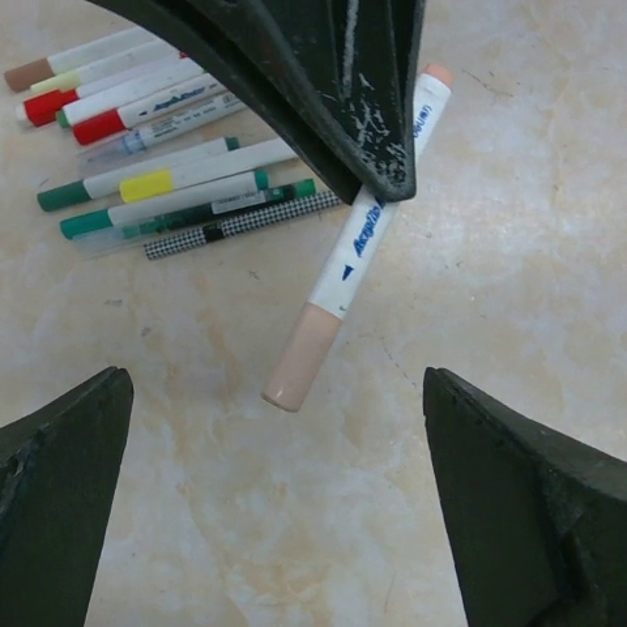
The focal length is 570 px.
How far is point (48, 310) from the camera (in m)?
0.326
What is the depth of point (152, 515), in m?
0.297
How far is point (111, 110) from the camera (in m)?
0.335
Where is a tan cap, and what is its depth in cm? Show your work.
Pixel: (318, 325)
Edges: (278, 407), (324, 310)
Size in the image = √((324 - 278)² + (407 - 310)²) = 107 px
True size ≈ 3.0 cm
Depth = focal length · true size / size in the image = 570 · 3.0 / 107 = 16.0 cm
